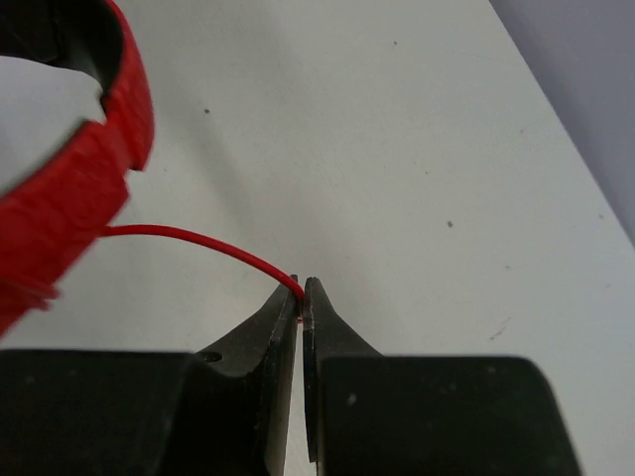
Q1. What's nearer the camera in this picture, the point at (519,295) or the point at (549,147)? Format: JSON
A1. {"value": "point at (519,295)"}

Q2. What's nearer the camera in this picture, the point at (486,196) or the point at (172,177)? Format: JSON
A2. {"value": "point at (172,177)"}

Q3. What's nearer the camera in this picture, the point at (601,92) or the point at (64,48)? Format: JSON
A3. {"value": "point at (64,48)"}

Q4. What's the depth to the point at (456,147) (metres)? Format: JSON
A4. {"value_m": 0.404}

